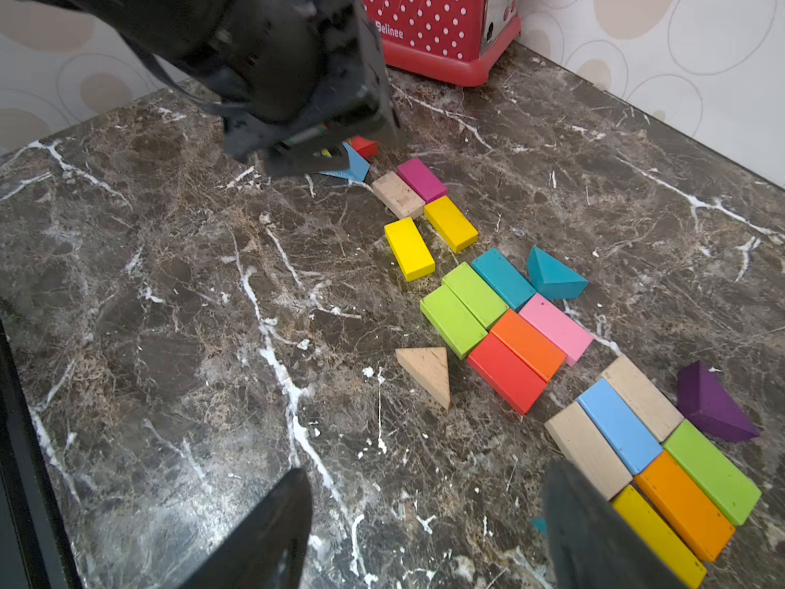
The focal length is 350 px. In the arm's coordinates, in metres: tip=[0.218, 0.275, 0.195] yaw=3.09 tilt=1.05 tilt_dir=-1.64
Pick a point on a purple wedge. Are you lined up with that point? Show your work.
Purple wedge: at (711, 405)
Spot straight below the gripper: (424, 511)
Gap right in the image ≈ 0.212 m
Gap up in the image ≈ 0.063 m
Image right, in the arm's axes = (cos(yaw), sin(yaw)) = (cos(3.09), sin(3.09)) = (-0.999, 0.052)
Image up, in the arm's axes = (-sin(yaw), cos(yaw)) = (-0.052, -0.999)
Move = gap right · image right + gap up · image up = 0.212 · (-0.999, 0.052) + 0.063 · (-0.052, -0.999) = (-0.215, -0.052) m
Goal = tip + move = (0.218, 0.275) + (-0.215, -0.052) = (0.003, 0.223) m
Length of the move = √((-0.215)² + (-0.052)²) = 0.221 m
Lined up (within 0.02 m)? 0.221 ≥ 0.02, so no
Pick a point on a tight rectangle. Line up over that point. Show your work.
Tight rectangle: at (507, 372)
Spot straight below the gripper: (424, 511)
Gap right in the image ≈ 0.065 m
Gap up in the image ≈ 0.089 m
Image right, in the arm's axes = (cos(yaw), sin(yaw)) = (cos(3.09), sin(3.09)) = (-0.999, 0.052)
Image up, in the arm's axes = (-sin(yaw), cos(yaw)) = (-0.052, -0.999)
Move = gap right · image right + gap up · image up = 0.065 · (-0.999, 0.052) + 0.089 · (-0.052, -0.999) = (-0.070, -0.086) m
Goal = tip + move = (0.218, 0.275) + (-0.070, -0.086) = (0.148, 0.189) m
Length of the move = √((-0.070)² + (-0.086)²) = 0.111 m
Lined up before moving (within 0.02 m)? 0.111 ≥ 0.02, so no
